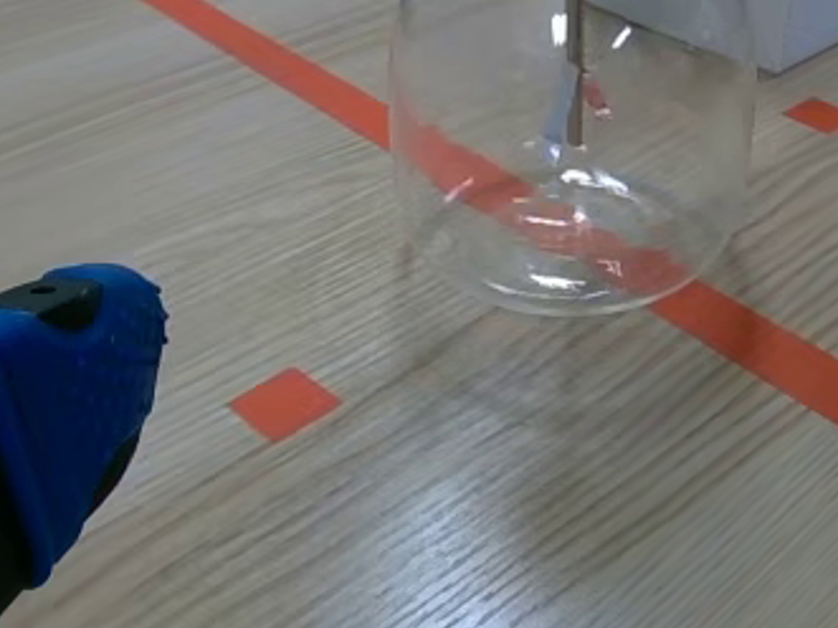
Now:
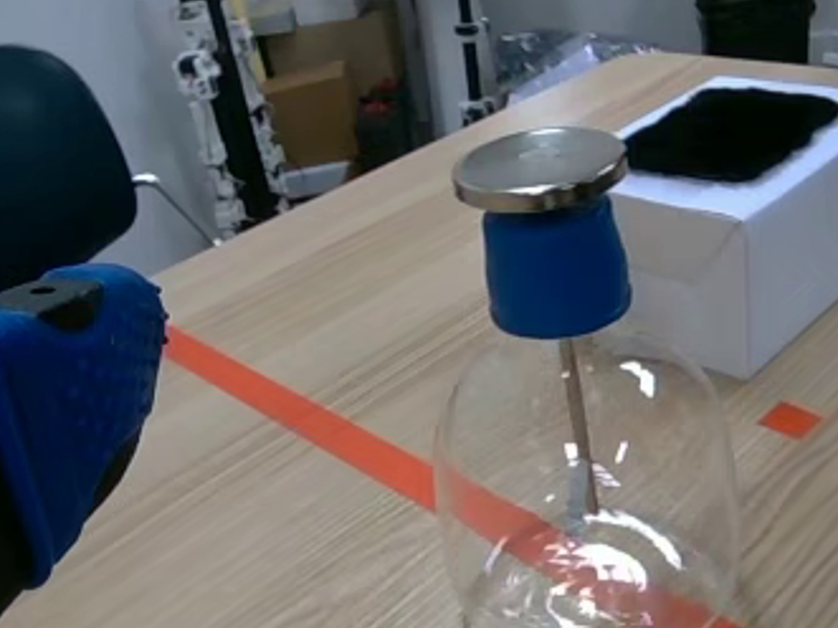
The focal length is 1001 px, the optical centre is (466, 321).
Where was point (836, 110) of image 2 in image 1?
out of view
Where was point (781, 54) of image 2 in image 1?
out of view
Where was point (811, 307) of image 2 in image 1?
out of view
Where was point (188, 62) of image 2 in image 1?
out of view
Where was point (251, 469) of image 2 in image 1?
[196, 95]
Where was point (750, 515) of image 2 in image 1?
[756, 195]
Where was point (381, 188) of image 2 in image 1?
out of view
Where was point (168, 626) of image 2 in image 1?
[69, 225]
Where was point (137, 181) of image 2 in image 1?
out of view
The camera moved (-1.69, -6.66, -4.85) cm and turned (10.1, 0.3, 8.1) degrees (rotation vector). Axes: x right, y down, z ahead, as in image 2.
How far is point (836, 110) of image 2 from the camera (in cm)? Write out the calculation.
Match in image 1: out of view, so can't triangulate
Estimated depth ≈ 46.4 cm
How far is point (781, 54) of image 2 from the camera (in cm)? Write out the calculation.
Match in image 1: out of view, so can't triangulate
Estimated depth ≈ 254.5 cm
